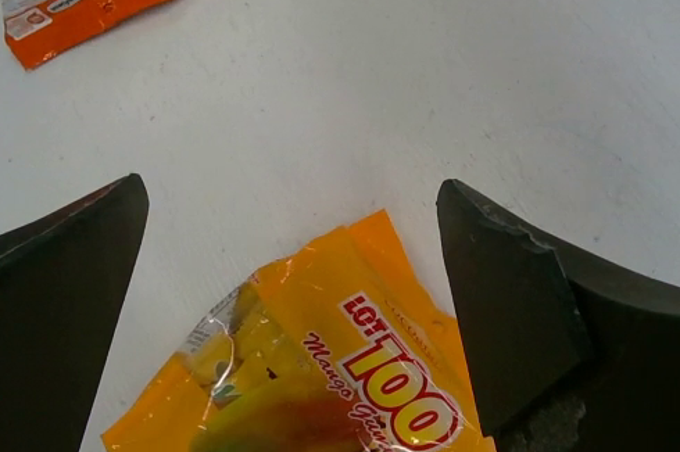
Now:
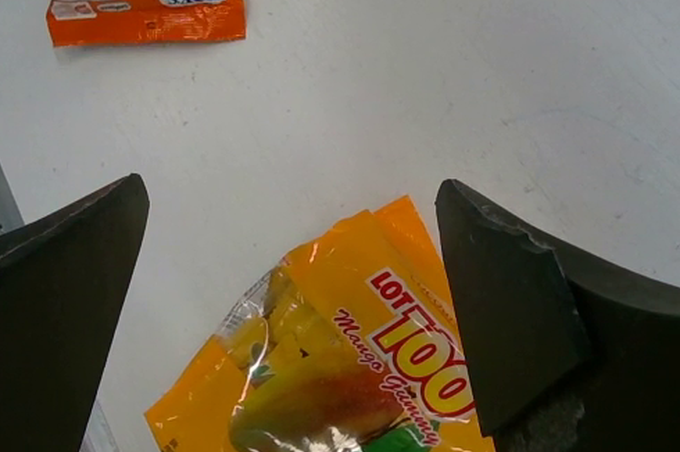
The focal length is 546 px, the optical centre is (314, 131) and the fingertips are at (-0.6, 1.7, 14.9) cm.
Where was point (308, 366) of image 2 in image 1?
[275, 389]
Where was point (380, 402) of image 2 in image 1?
[349, 431]
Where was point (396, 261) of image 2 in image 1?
[371, 283]
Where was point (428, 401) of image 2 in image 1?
[398, 432]
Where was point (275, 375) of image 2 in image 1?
[240, 395]
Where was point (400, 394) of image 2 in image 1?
[369, 423]
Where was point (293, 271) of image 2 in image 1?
[262, 289]
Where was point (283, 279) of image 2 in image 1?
[252, 296]
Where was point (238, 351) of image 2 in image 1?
[201, 369]
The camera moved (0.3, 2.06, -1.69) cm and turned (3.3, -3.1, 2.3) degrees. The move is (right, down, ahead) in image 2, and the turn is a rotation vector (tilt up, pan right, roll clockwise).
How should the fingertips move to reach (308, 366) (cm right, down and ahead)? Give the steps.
Match in image 1: (275, 389)
Lens distortion: small
Corrected for the turn = (275, 389) rotated by (-3.3, 3.1, -2.3) degrees = (315, 429)
Parallax in y = 429 - 366 = 63 px
Pixels from centre = 429 - 131 = 298 px
Depth = (focal length · move down - pixels from centre · move ahead) / parallax = (546 · 2.06 - 298 · (-1.69)) / 63 = (1124.76 - (-503.62)) / 63 = 1628.38 / 63 = 25.8 cm
Right of the camera = (x - centre x) · depth / focal length = (308 - 314) · 25.8 / 546 = -0.3 cm
Down from the camera = (y - centre y) · depth / focal length = (366 - 131) · 25.8 / 546 = 11.1 cm
From the fingertips = (right, down, depth) - fingertips = (-0.3, 11.1, 25.8) - (-0.6, 1.7, 14.9) = (0.3, 9.4, 10.9) cm
If I closed now, would that point be between the fingertips? no
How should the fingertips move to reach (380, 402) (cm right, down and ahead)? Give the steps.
Match in image 1: (349, 431)
Lens distortion: small
Corrected for the turn = (349, 431) rotated by (-3.3, 3.1, -2.3) degrees = (394, 473)
Parallax in y = 473 - 402 = 71 px
Pixels from centre = 473 - 131 = 342 px
Depth = (focal length · move down - pixels from centre · move ahead) / parallax = (546 · 2.06 - 342 · (-1.69)) / 71 = (1124.76 - (-577.98)) / 71 = 1702.74 / 71 = 24.0 cm
Right of the camera ≈ 3.0 cm
Down from the camera ≈ 12.1 cm
From the fingertips = (right, down, depth) - fingertips = (3.0, 12.1, 24.0) - (-0.6, 1.7, 14.9) = (3.6, 10.4, 9.1) cm
If I closed now, would that point be between the fingertips? no
